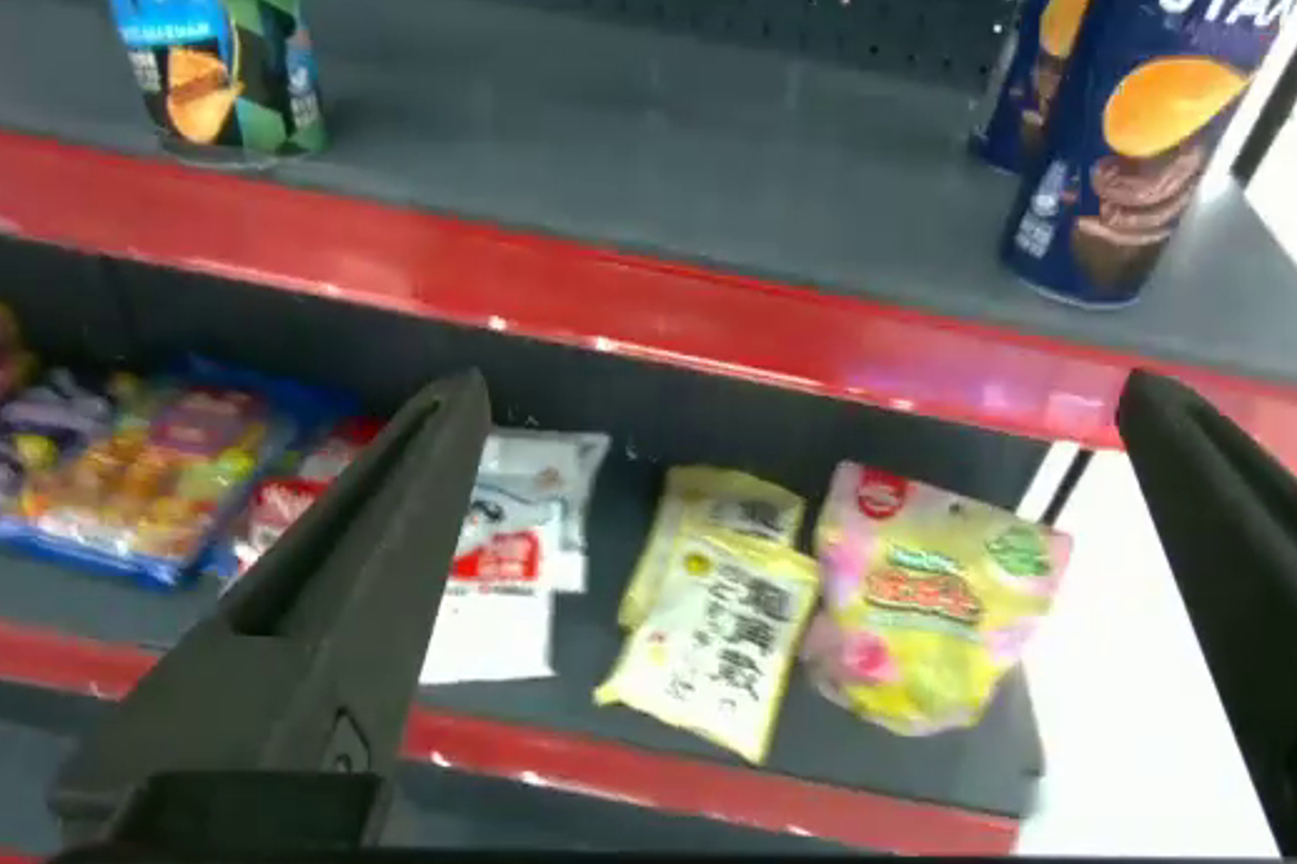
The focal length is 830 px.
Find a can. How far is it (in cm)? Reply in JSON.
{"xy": [1180, 28], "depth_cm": 27.7}
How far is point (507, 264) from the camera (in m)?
0.324
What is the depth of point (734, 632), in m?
0.665
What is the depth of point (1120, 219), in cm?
32.1
